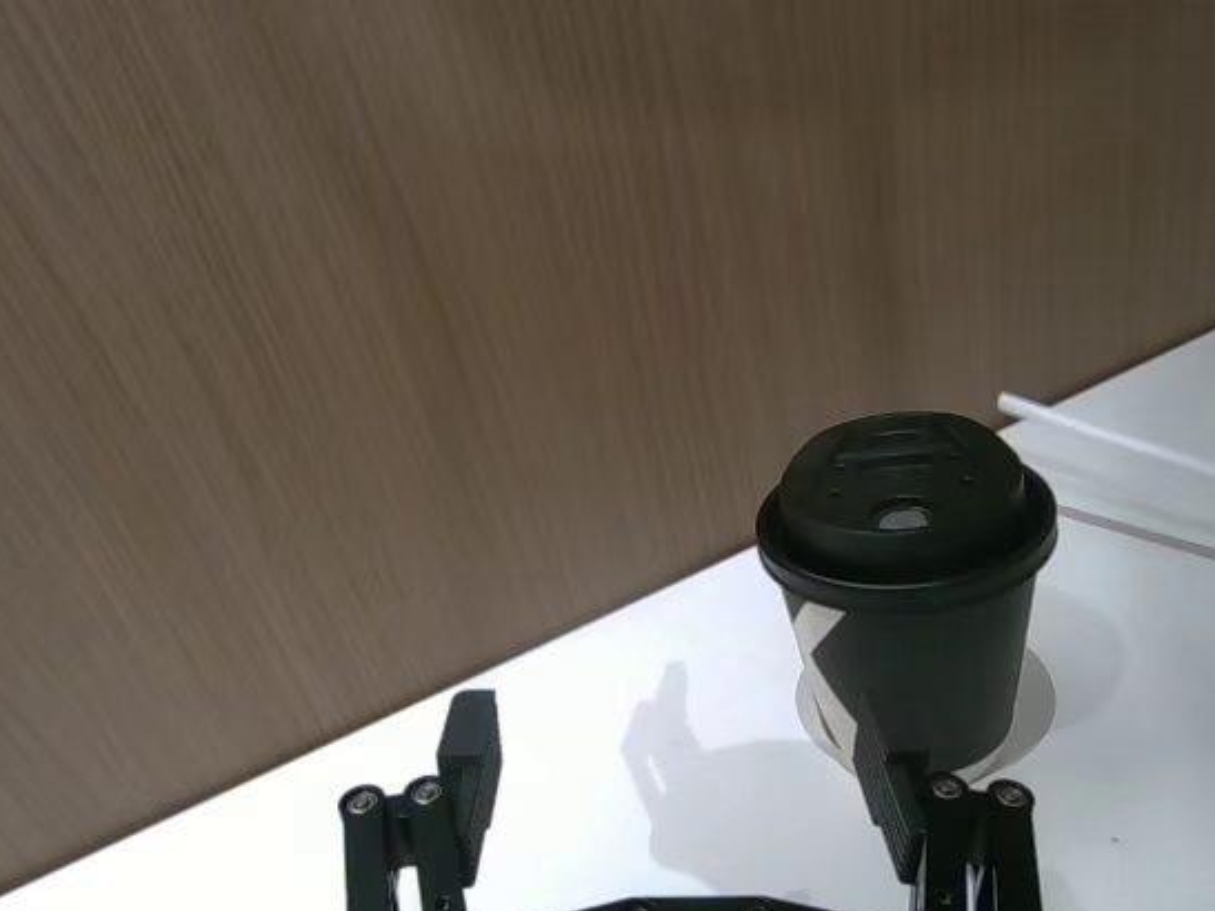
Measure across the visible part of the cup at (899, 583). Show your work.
True size ≈ 7.8 cm
Opposite edges: (761, 549), (1028, 615)
Apparent size = √((1028 - 761)² + (615 - 549)²) = 275 px
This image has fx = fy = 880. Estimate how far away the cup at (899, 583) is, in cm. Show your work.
Depth = focal length · true size / apparent size = 880 · 7.8 / 275 = 25.0 cm
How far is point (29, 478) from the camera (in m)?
0.289
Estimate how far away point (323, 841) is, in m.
0.331
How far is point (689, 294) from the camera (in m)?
0.379
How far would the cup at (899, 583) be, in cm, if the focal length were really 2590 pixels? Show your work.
Depth = focal length · true size / apparent size = 2590 · 7.8 / 275 = 73.5 cm
